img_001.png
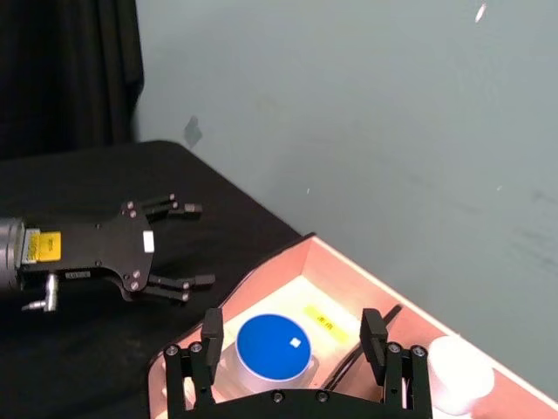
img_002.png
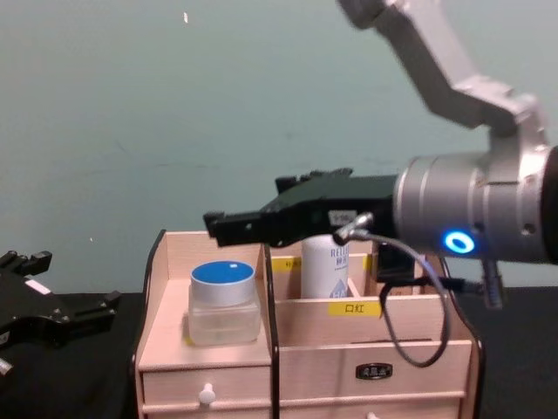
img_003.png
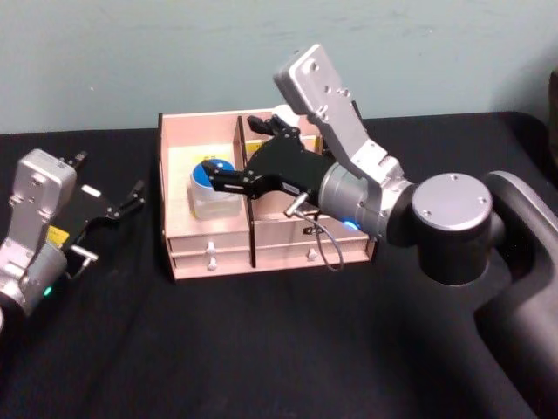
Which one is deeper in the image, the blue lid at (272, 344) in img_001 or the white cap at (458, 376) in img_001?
Given the white cap at (458, 376) in img_001 and the blue lid at (272, 344) in img_001, the farther one from the lens is the blue lid.

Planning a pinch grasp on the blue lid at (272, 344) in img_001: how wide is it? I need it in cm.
In reality, the blue lid at (272, 344) in img_001 is 5.0 centimetres wide.

